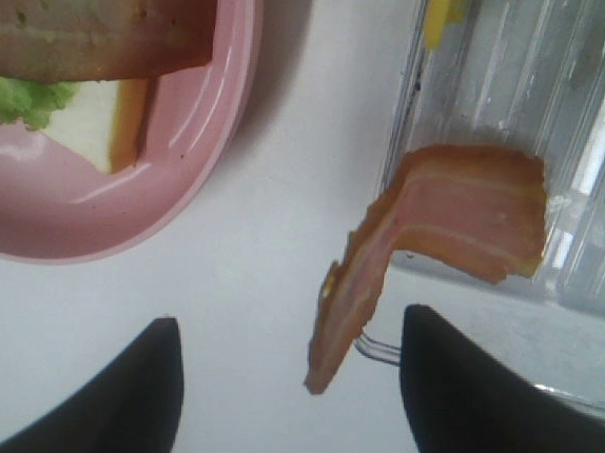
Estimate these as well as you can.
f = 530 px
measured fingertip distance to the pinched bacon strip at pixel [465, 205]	96 millimeters.
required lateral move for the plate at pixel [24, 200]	Left.
